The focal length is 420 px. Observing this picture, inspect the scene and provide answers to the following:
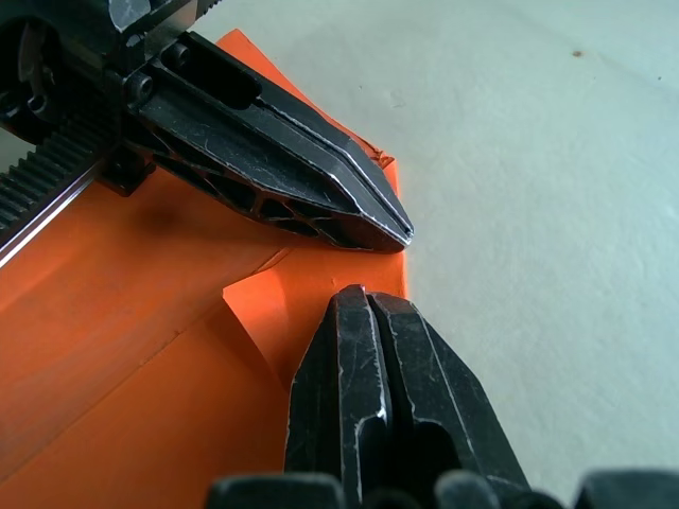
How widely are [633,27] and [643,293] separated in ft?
0.375

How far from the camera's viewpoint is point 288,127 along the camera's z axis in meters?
0.097

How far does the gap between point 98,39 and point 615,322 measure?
0.441 feet

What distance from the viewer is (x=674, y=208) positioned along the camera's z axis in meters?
0.119

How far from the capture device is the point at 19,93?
0.095 metres

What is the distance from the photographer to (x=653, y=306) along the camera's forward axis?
4.14 inches

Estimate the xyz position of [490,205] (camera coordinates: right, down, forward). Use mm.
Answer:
(45, -14, 122)

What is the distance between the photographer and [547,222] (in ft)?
0.388

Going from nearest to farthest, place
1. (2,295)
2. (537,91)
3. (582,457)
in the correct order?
(582,457) → (2,295) → (537,91)

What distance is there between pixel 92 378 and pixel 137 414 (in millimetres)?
18

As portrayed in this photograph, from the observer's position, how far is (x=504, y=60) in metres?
0.150

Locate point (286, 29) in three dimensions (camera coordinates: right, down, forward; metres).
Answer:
(-0.020, -0.087, 0.160)

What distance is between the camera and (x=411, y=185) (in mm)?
126

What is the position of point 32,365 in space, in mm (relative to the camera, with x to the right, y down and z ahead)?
(-79, 29, 105)

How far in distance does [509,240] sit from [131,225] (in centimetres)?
10.9

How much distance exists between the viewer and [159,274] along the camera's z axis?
0.377 feet

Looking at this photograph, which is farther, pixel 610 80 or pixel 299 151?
pixel 610 80

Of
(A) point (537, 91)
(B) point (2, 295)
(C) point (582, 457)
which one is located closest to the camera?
(C) point (582, 457)

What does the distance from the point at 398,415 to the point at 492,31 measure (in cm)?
15.4

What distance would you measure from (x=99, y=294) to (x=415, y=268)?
0.087m

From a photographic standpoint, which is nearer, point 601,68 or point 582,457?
point 582,457

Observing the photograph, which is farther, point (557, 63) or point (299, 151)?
point (557, 63)

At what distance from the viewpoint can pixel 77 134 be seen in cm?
10.1
